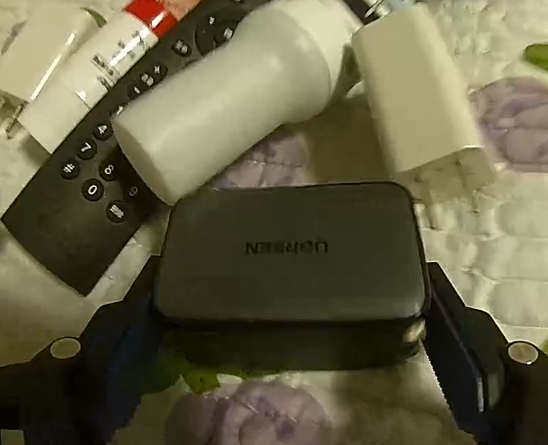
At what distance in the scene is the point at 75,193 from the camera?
0.137 meters

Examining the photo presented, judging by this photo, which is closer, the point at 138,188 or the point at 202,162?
the point at 202,162

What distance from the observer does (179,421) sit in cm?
11.7

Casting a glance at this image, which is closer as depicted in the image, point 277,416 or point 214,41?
point 277,416

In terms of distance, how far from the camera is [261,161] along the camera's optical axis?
0.147 meters

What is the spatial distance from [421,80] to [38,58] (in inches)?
6.48

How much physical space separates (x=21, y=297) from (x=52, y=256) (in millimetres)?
23

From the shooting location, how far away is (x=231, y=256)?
0.103 m

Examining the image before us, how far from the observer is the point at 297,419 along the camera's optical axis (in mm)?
114

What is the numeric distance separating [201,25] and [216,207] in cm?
8.5

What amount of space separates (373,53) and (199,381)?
11.3cm

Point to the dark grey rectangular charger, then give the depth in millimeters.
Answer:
[288, 263], 100 millimeters

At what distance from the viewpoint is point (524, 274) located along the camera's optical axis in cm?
11.7

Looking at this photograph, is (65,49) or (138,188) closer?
(138,188)

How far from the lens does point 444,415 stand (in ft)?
0.351

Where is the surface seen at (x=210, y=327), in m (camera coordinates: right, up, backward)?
(-0.015, -0.025, -0.097)

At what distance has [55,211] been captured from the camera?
0.135 meters

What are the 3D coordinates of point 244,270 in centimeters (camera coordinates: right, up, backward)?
(-0.7, -1.2, -10.1)
